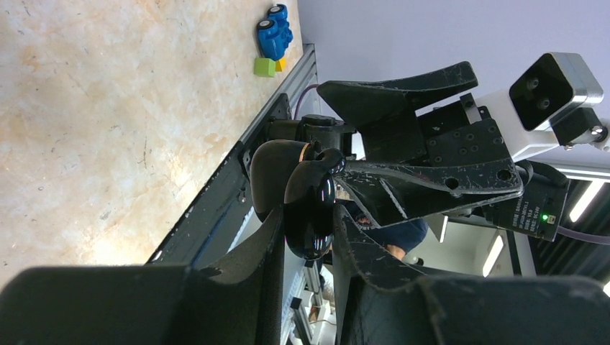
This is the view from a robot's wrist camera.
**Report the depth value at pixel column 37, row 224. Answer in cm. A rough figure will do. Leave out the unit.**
22

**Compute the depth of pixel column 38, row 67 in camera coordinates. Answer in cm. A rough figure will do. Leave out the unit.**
21

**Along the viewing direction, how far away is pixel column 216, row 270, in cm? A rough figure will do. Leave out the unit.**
7

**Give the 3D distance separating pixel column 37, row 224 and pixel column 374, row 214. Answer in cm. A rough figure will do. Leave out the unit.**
24

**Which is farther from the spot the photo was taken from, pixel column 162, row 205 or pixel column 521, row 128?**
pixel column 162, row 205

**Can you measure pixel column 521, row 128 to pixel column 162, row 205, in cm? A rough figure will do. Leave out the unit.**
34

